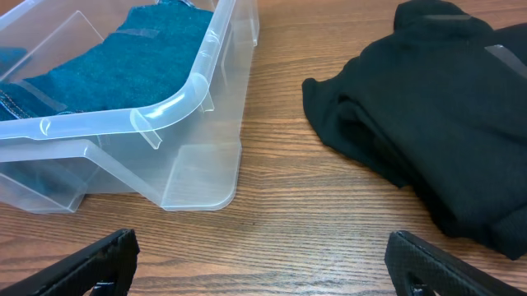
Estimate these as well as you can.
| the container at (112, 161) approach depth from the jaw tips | 84 mm |
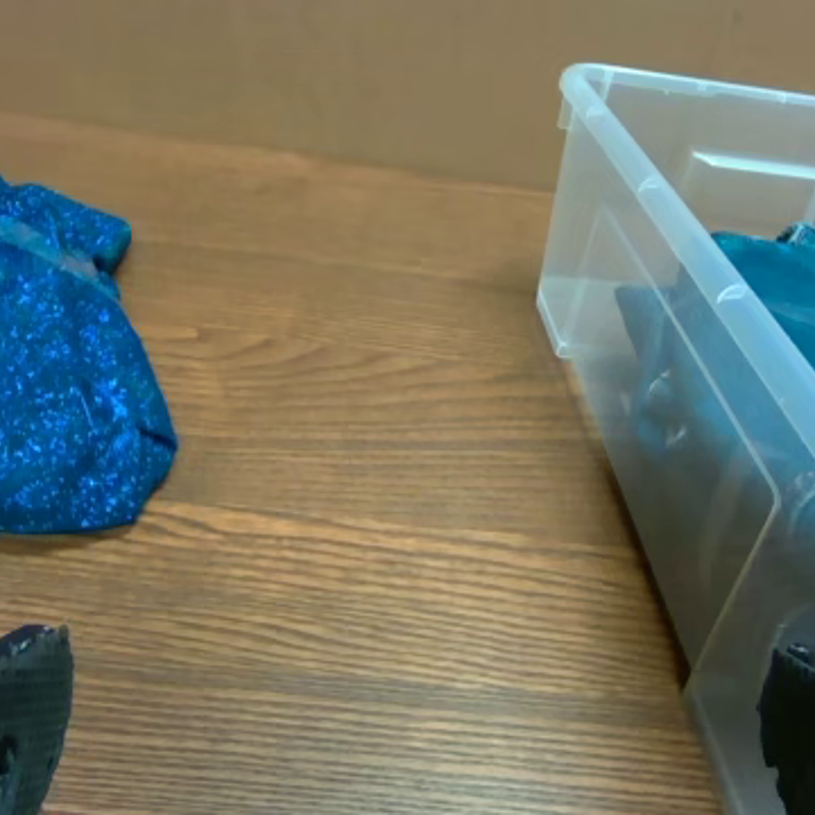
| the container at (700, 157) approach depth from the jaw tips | 380 mm |
